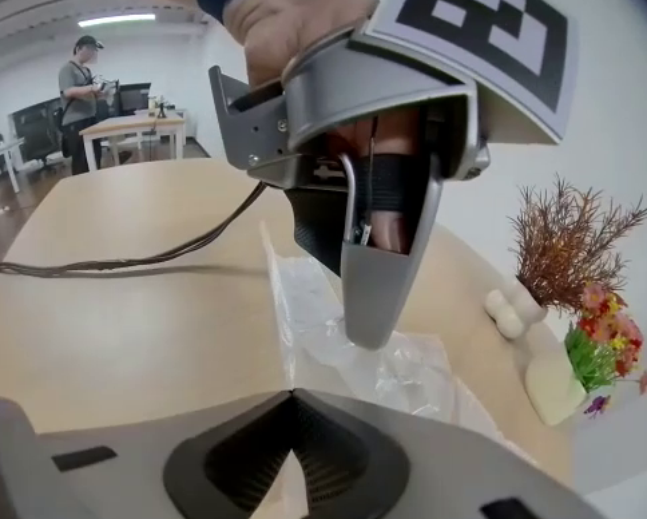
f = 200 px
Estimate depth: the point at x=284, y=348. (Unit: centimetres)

Approximately 15.5 cm.

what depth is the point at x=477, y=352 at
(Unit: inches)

Approximately 9.1 in.

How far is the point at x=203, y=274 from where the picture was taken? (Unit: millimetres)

Approximately 185 mm.

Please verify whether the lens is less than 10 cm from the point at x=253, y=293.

No.

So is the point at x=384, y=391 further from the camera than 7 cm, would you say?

Yes.

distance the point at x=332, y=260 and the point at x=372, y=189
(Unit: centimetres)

Approximately 6.1 cm.

